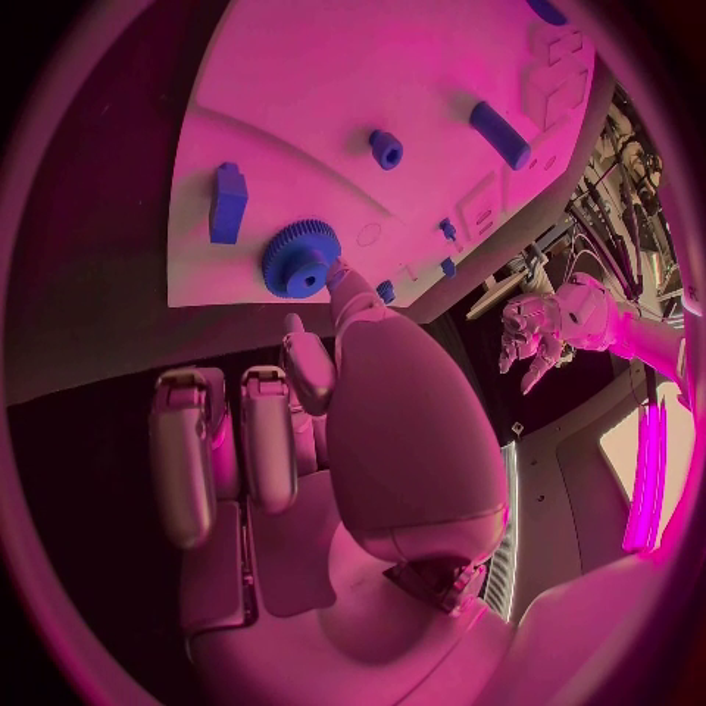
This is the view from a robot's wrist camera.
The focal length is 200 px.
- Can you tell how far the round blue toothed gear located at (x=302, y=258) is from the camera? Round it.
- 5 inches.
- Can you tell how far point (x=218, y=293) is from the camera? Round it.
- 5 inches.
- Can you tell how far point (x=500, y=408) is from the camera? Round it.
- 85 inches.
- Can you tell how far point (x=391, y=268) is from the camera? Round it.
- 9 inches.
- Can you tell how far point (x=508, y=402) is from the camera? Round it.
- 84 inches.
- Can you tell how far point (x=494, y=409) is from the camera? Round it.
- 86 inches.
